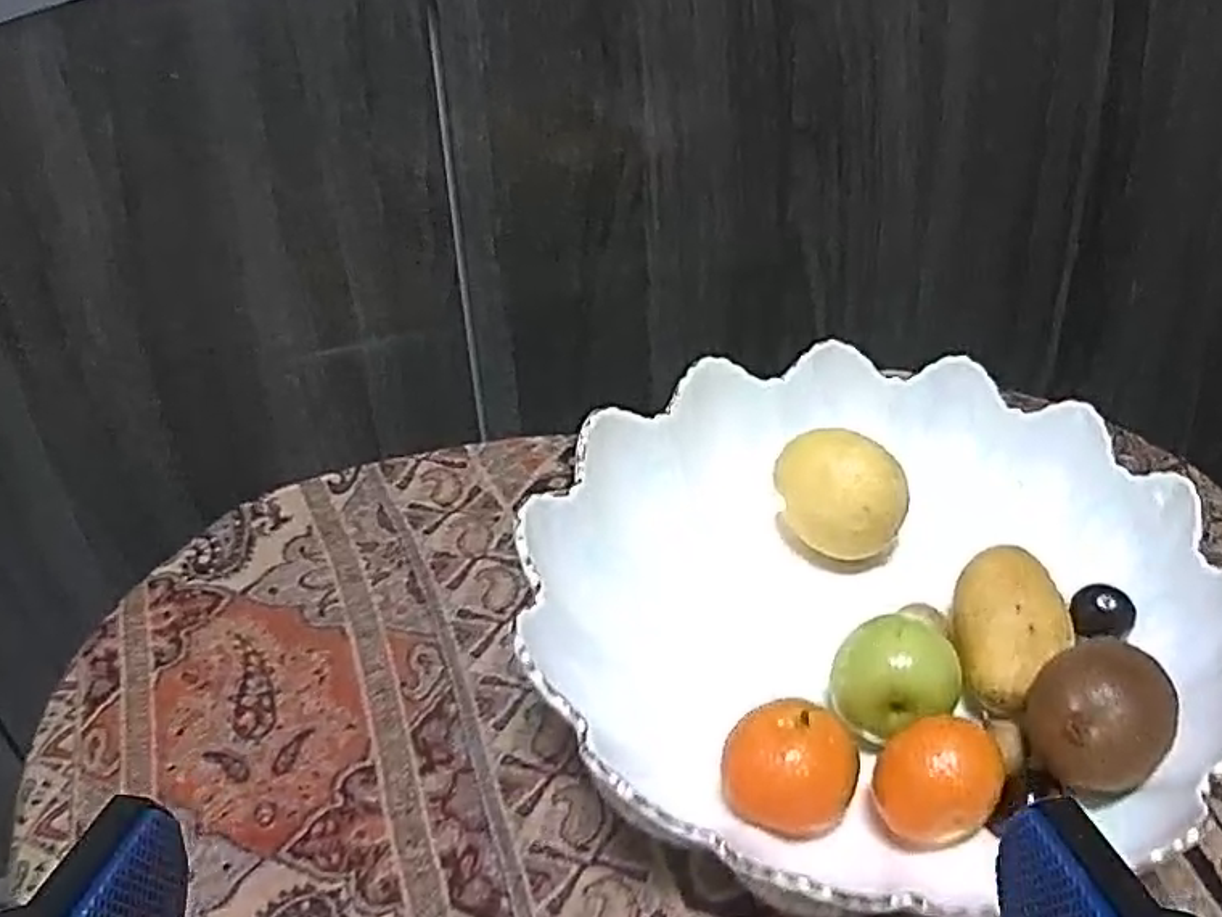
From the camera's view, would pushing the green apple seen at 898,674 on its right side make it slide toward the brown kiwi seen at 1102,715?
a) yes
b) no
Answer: b
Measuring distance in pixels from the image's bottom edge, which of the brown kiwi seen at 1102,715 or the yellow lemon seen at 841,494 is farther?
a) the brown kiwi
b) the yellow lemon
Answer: b
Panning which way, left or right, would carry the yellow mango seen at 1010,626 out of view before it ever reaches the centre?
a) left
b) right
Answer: a
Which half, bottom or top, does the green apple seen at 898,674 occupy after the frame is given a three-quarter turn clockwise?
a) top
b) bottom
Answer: a
